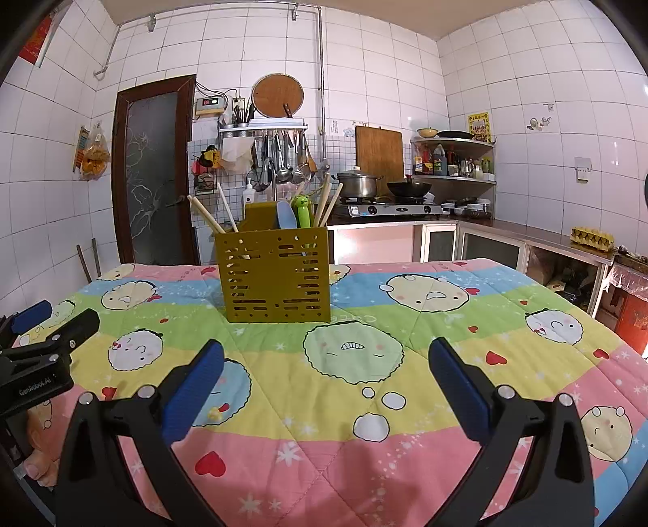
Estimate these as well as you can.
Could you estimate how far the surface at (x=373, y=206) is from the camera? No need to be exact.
Maybe 1.4 m.
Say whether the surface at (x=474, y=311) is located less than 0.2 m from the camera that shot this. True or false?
False.
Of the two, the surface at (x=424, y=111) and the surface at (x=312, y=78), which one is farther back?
The surface at (x=424, y=111) is the farther one.
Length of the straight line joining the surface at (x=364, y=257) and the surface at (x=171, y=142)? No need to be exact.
It's about 1.5 m.
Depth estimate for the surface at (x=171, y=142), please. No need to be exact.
Depth: 1.3 m.
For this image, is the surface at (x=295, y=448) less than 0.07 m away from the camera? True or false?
False.
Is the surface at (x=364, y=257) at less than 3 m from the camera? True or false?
True.
